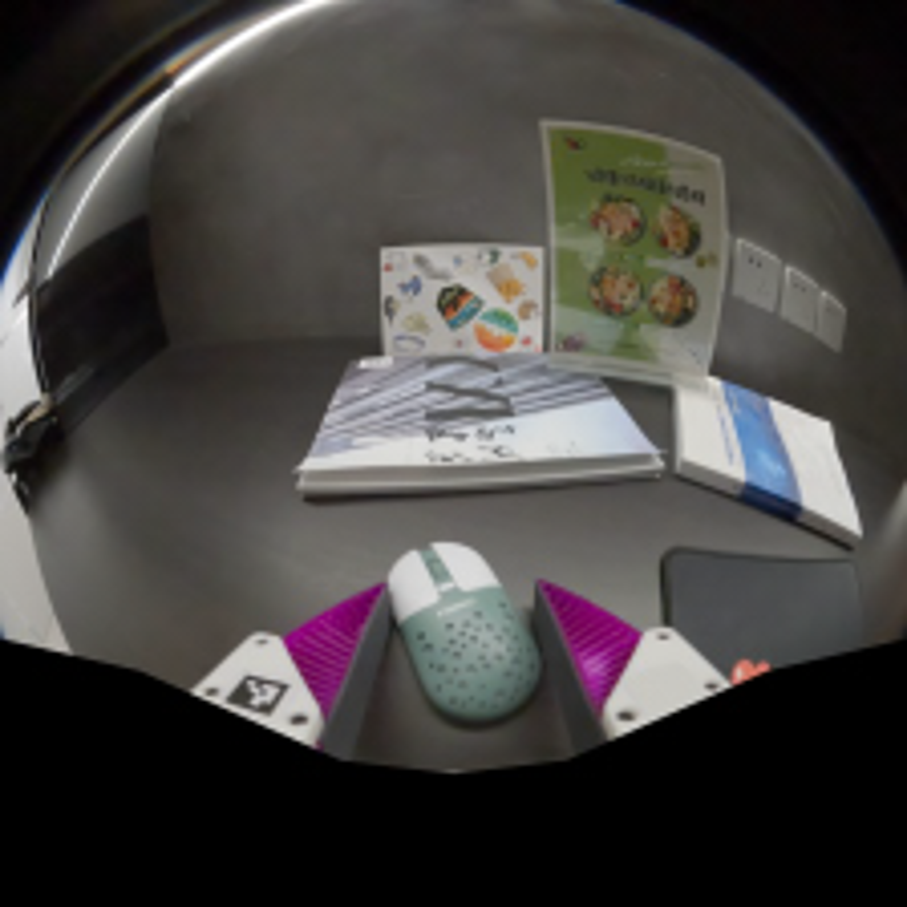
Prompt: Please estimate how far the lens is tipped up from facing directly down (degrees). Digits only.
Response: 51

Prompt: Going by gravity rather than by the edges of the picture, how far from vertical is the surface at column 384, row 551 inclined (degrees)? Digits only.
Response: 90

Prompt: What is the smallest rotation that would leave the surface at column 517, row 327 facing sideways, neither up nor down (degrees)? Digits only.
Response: 16

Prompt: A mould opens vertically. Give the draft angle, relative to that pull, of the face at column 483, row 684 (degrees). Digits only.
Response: 61

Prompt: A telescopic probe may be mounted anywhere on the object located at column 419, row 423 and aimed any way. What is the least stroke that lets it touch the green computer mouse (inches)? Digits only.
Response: 3.4

